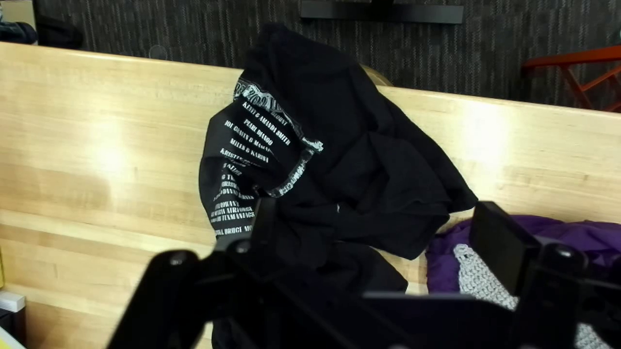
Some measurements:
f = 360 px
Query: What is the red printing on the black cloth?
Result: The printing on the black cloth is white, not red.
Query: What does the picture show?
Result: A view from above of a light wooden surface with a rumpled black printed garment, a purple cloth and a knitted-looking pale piece at the right, and black gripper parts in the foreground.
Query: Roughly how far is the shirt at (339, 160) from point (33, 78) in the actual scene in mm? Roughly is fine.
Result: 482
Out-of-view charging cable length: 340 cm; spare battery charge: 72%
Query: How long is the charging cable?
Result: 340 cm
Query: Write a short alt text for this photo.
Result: A crumpled black garment with printed names lies on a pale wooden surface, seen past a dark gripper.
